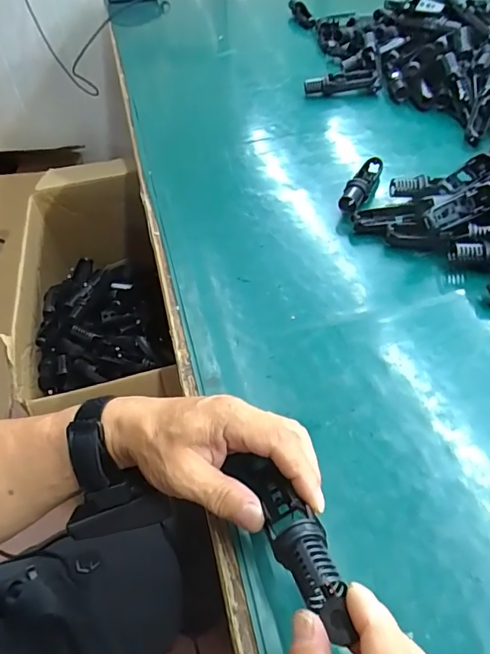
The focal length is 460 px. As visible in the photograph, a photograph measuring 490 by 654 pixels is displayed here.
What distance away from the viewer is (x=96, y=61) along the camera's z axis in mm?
1203

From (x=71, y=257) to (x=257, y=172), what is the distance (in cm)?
48.3

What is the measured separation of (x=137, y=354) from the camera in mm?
746

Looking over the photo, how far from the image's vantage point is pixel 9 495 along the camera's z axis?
328mm

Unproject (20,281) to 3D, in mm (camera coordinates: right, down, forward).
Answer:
(-352, -71, 727)

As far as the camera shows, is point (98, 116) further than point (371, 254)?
Yes

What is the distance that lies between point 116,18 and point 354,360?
1204 millimetres

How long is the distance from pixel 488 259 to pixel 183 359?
334 mm

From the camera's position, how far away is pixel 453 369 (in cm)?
42.0

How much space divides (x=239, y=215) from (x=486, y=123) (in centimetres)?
41.5

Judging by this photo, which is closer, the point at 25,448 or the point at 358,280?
the point at 25,448

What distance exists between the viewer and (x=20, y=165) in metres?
1.47

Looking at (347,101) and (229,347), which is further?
(347,101)

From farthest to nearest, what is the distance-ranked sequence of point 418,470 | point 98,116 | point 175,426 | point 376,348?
point 98,116 → point 376,348 → point 418,470 → point 175,426

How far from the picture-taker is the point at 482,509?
1.099ft

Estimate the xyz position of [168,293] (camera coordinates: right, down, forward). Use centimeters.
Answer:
(-8.2, -3.6, 49.5)

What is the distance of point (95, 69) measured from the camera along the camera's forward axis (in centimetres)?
124.1

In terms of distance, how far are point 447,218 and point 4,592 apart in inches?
23.39

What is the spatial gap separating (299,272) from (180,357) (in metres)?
0.17

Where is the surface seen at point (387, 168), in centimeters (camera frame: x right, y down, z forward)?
(19.8, -21.9, 64.2)

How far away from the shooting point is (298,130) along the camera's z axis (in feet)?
2.36

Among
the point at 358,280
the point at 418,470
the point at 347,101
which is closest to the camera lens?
the point at 418,470

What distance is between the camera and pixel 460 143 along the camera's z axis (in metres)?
0.70
